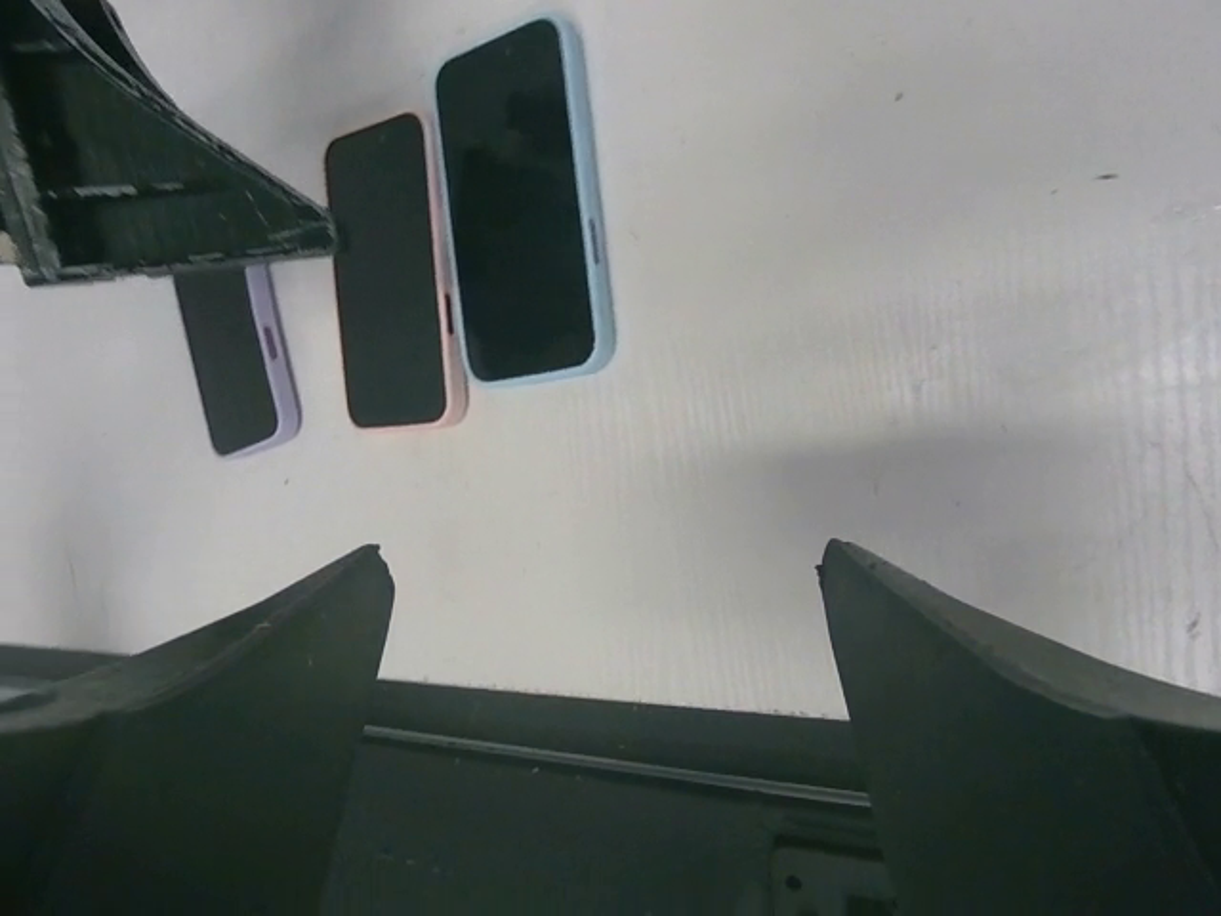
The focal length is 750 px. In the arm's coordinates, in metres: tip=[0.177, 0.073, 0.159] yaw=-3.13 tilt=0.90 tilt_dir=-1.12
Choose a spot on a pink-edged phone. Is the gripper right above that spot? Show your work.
Pink-edged phone: pixel (405, 380)
Going straight down, the gripper lands at: (800, 481)
Error right in the image ≈ -0.190 m
Error up in the image ≈ 0.041 m
Image right, in the arm's axes = (cos(yaw), sin(yaw)) = (cos(-3.13), sin(-3.13)) = (-1.000, -0.012)
Image up, in the arm's axes = (-sin(yaw), cos(yaw)) = (0.012, -1.000)
Move = error right · image right + error up · image up = -0.190 · (-1.000, -0.012) + 0.041 · (0.012, -1.000) = (0.190, -0.039) m
Goal = tip + move = (0.177, 0.073) + (0.190, -0.039) = (0.367, 0.034) m
Distance to move = √(0.190² + (-0.039)²) = 0.194 m
Lined up (within 0.02 m)? 0.194 ≥ 0.02, so no
